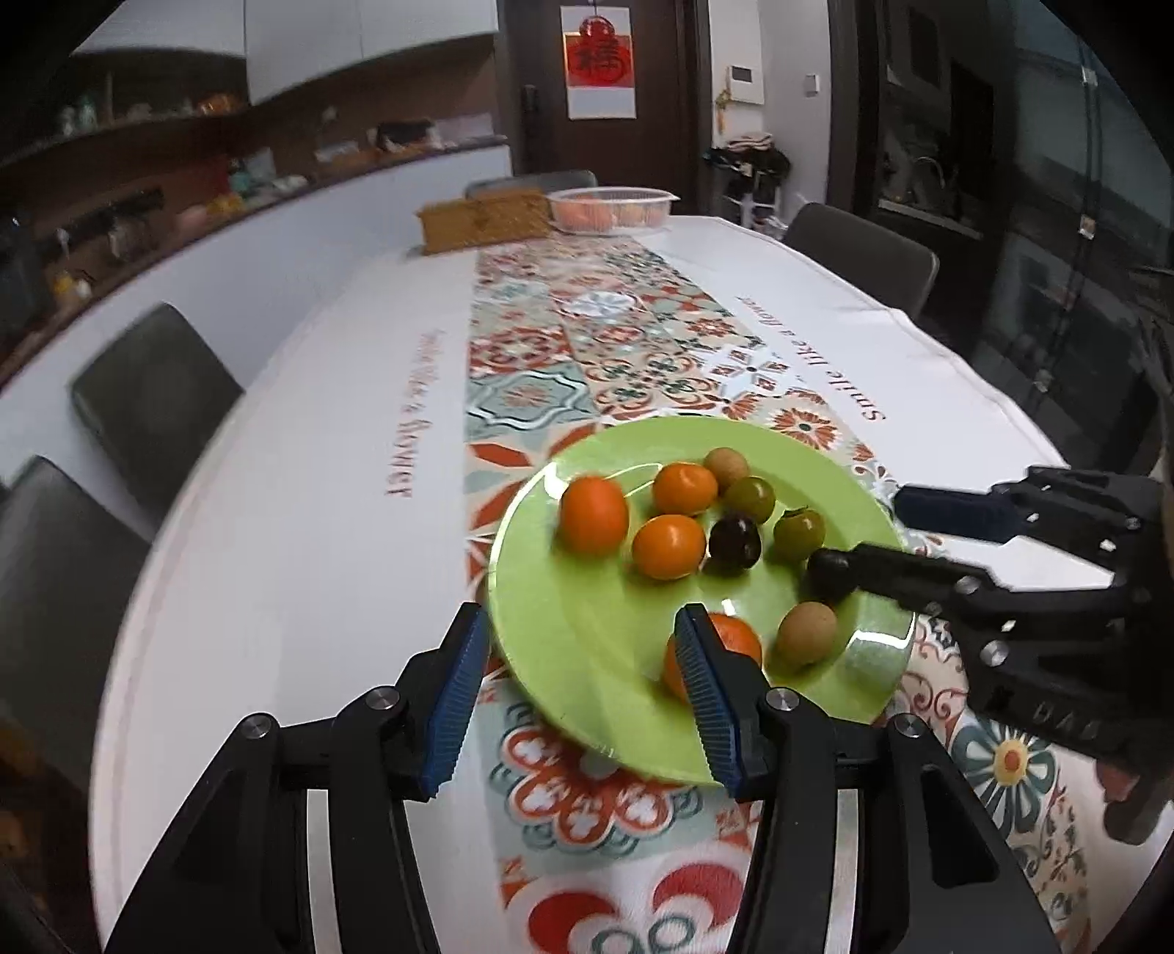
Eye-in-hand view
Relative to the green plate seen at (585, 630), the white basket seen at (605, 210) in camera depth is farther.
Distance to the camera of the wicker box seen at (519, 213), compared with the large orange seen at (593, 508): farther.
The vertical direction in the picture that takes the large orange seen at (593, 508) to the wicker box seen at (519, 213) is up.
